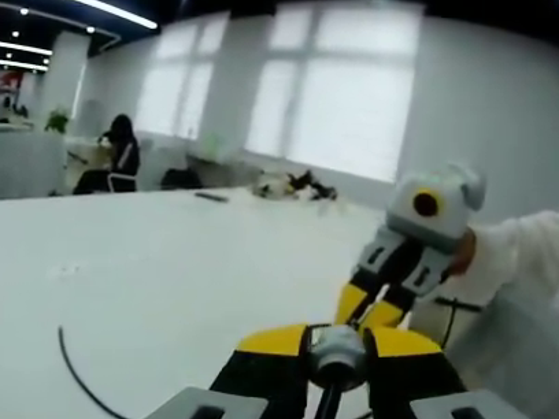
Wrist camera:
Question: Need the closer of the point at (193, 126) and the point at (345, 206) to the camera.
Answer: the point at (345, 206)

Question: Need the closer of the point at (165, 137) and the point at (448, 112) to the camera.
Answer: the point at (448, 112)

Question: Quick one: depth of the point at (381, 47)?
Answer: 2.26 meters

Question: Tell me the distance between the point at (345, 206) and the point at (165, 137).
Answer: 2.75 meters

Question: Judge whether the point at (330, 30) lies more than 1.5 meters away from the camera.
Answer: yep

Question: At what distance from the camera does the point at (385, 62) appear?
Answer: 2.26 meters

